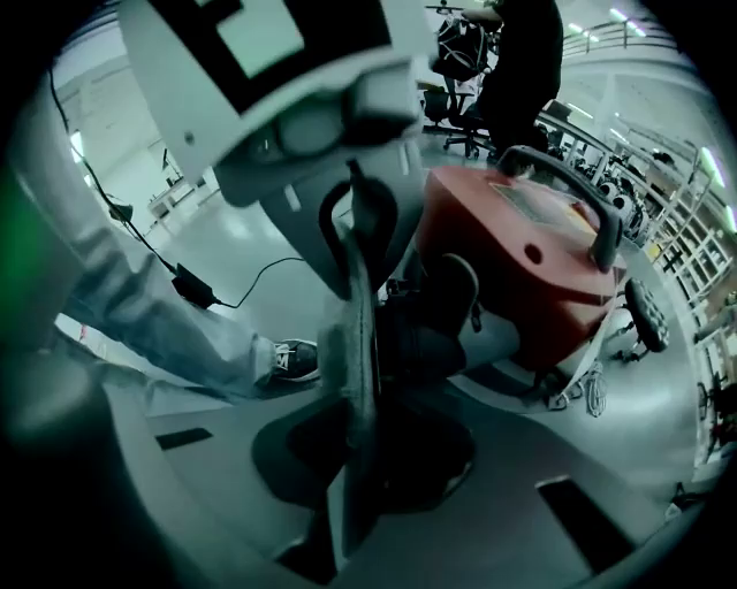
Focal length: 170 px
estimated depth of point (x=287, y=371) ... 40.6 centimetres
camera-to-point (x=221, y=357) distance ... 29.5 centimetres
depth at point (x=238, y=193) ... 7.9 centimetres
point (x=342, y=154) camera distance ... 8.5 centimetres
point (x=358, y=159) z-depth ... 9.1 centimetres
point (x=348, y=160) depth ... 9.0 centimetres
